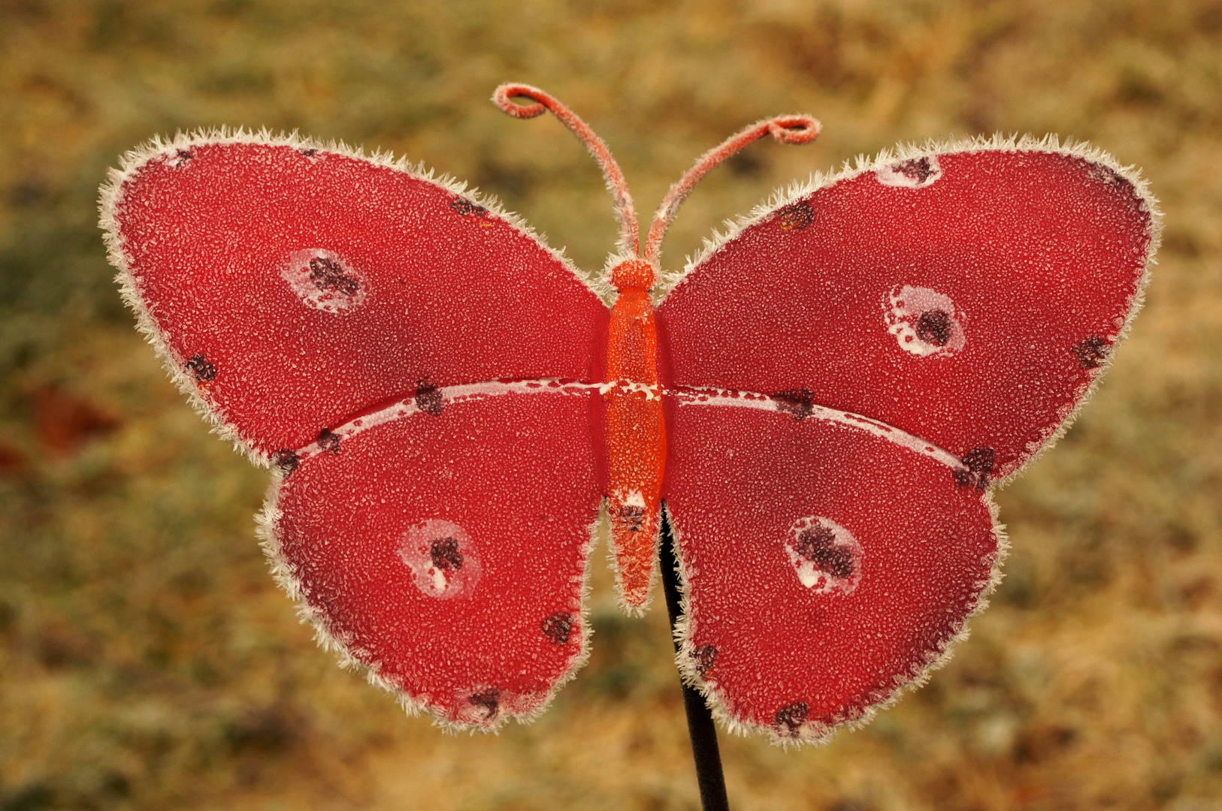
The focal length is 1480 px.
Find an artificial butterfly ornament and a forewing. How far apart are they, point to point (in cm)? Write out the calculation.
Artificial butterfly ornament: at (636, 399), depth ≈ 25.3 cm
Forewing: at (333, 284), depth ≈ 25.3 cm
Offset across the image ≈ 5.5 cm
Depth offset = 25.3 - 25.3 = 0.0 cm
Distance = sqrt(offset across the image^2 + depth offset^2) = sqrt(5.5^2 + 0.0^2) = 5.5 cm
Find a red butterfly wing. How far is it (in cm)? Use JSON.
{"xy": [927, 392], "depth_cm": 25.5}
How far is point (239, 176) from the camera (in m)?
0.25
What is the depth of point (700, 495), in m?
0.25
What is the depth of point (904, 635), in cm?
25.2
